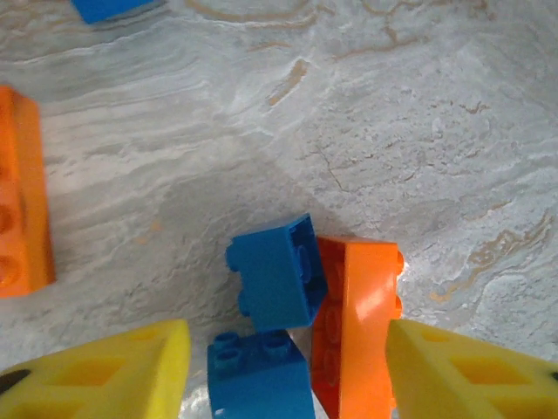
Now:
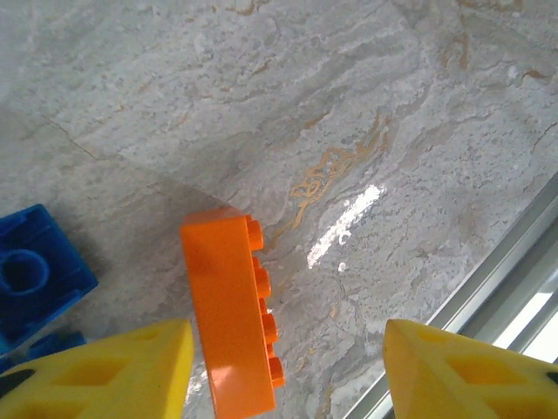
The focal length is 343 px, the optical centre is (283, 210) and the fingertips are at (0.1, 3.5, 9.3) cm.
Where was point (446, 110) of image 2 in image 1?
out of view
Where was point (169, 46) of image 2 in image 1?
[415, 121]
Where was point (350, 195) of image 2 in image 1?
[511, 273]
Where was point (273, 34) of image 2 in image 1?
[486, 132]
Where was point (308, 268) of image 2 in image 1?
[467, 325]
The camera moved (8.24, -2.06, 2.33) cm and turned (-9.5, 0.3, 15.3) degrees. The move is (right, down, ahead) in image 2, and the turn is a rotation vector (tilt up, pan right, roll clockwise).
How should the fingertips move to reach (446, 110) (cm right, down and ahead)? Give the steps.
Match in image 1: out of view, so can't triangulate
Depth by eye ≈ 14.7 cm
Right of the camera = (x − centre x) × depth ÷ focal length = (446 − 283) × 14.7 ÷ 343 = 7.0 cm
Down from the camera = (y − centre y) × depth ÷ focal length = (110 − 210) × 14.7 ÷ 343 = -4.3 cm
Offset = (right, down, depth) − fingertips = (7.0, -4.3, 14.7) − (0.1, 3.5, 9.3) = (6.9, -7.8, 5.4) cm
If I closed now, would that point be between the fingertips? no
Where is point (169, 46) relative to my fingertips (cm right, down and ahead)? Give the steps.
Match in image 1: (415, 121)
Lens distortion: small
Corrected for the turn = (415, 121) rotated by (9.5, -0.3, -15.3) degrees = (384, 23)
Parallax in x = 384 − 169 = 215 px
Pixels from centre = 384 − 283 = 101 px
Depth = (focal length × move right − pixels from centre × move ahead) ÷ parallax = (343 × 8.24 − 101 × 2.33) ÷ 215 = (2826.32 − 235.33) ÷ 215 = 2590.99 ÷ 215 = 12.1 cm
Right of the camera = (x − centre x) × depth ÷ focal length = (169 − 283) × 12.1 ÷ 343 = -4.0 cm
Down from the camera = (y − centre y) × depth ÷ focal length = (46 − 210) × 12.1 ÷ 343 = -5.8 cm
Offset = (right, down, depth) − fingertips = (-4.0, -5.8, 12.1) − (0.1, 3.5, 9.3) = (-4.1, -9.3, 2.8) cm
If I closed now, would that point be between the fingertips? no
